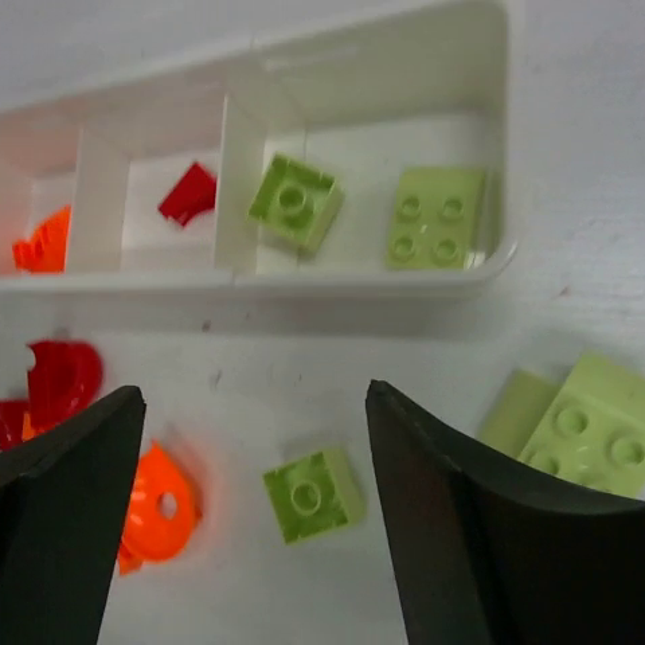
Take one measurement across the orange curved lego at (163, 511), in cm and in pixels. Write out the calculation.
Real span: about 4.5 cm
Opposite edges: (153, 561), (174, 464)
Span in the image = sqrt((174 - 153)^2 + (561 - 464)^2) = 99 px
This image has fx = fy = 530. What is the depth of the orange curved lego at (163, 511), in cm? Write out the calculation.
Distance from the camera = focal length * real span / span in the image = 530 * 4.5 / 99 = 24.1 cm
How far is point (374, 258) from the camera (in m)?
0.229
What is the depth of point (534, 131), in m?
0.208
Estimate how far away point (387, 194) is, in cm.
22.9
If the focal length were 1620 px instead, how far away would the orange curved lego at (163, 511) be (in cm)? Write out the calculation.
Distance from the camera = focal length * real span / span in the image = 1620 * 4.5 / 99 = 73.6 cm
